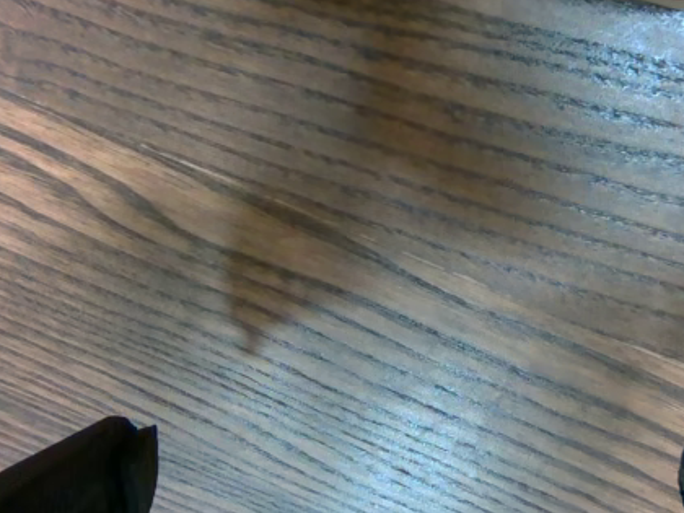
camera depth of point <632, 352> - 0.11 meters
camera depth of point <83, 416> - 0.14 meters
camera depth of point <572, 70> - 0.09 meters
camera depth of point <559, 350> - 0.11 meters
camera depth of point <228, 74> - 0.11 meters
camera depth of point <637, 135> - 0.09 meters
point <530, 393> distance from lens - 0.11 meters
